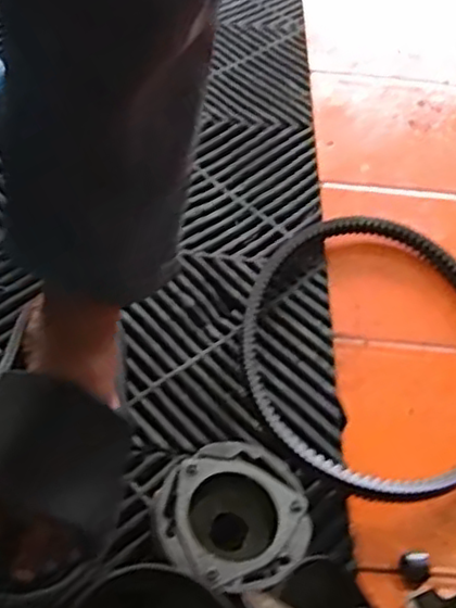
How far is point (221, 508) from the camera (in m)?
0.48
